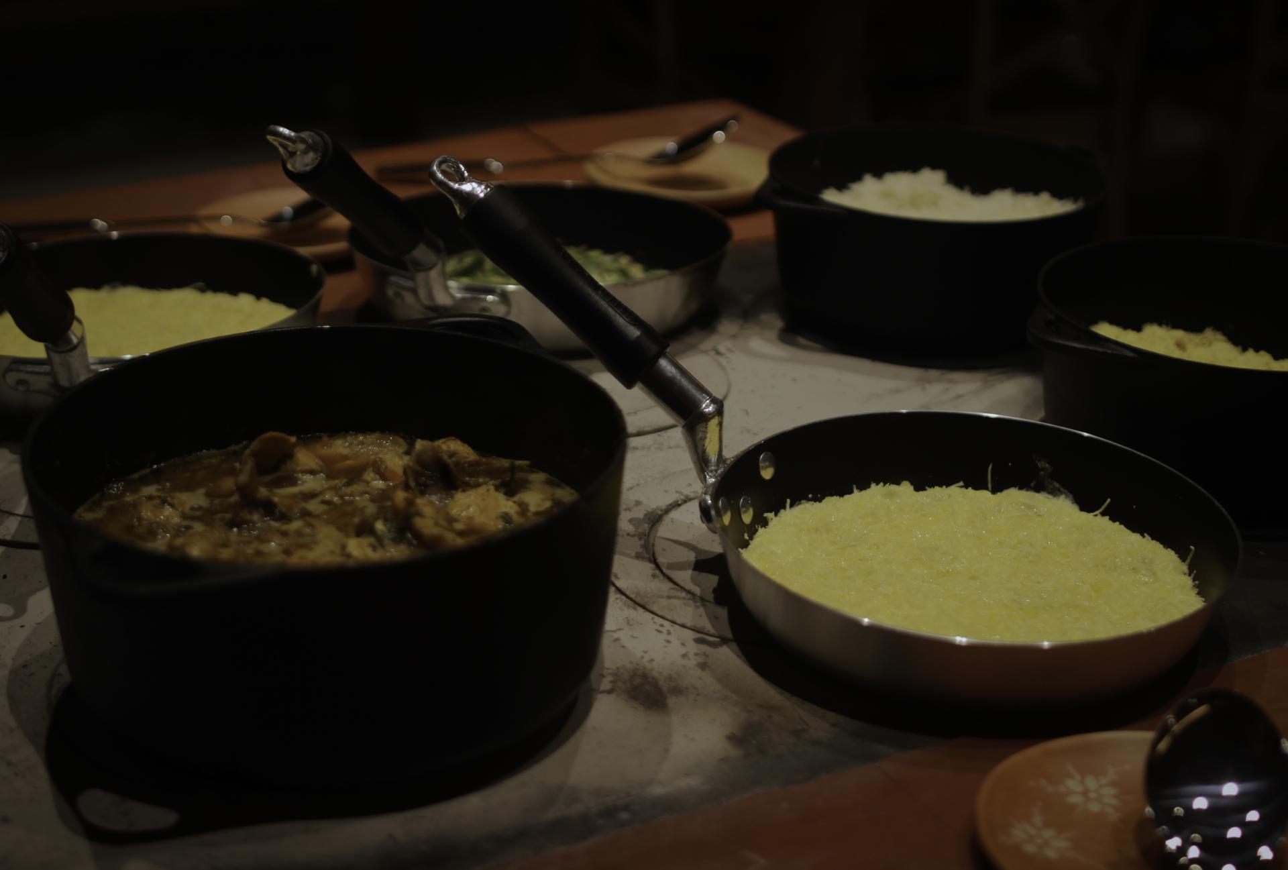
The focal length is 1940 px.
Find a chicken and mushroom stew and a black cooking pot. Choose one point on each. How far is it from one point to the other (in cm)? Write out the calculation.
Chicken and mushroom stew: at (323, 498), depth: about 91.4 cm
Black cooking pot: at (331, 622), depth: about 75.0 cm
Difference in the image plane: about 5.2 cm
Depth difference = 91.4 - 75.0 = 16.4 cm
Total distance = sqrt(difference in the image plane^2 + depth difference^2) = sqrt(5.2^2 + 16.4^2) = 17.2 cm
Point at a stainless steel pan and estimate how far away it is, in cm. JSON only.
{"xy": [863, 466], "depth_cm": 102.2}
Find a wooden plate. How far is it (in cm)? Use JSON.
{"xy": [687, 178], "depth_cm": 155.6}
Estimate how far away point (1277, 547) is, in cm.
102.4
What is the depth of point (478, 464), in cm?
95.2
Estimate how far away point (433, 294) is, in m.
1.178
